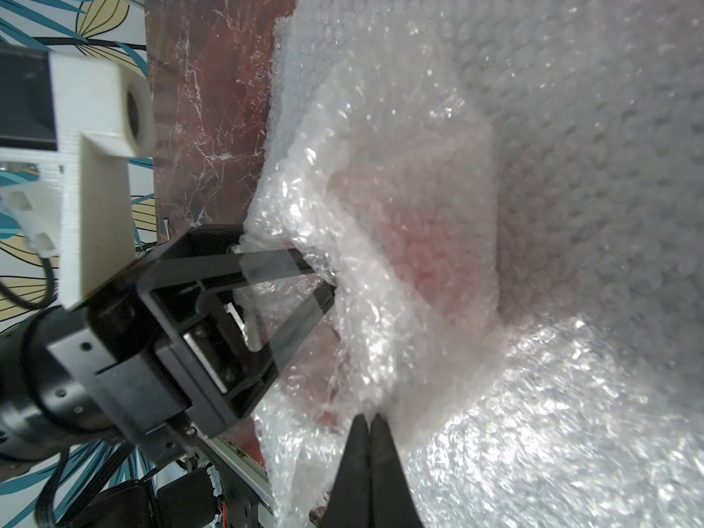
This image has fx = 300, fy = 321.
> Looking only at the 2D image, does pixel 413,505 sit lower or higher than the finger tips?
Lower
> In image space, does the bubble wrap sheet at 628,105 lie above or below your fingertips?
Above
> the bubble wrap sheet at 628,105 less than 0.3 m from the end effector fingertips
Yes
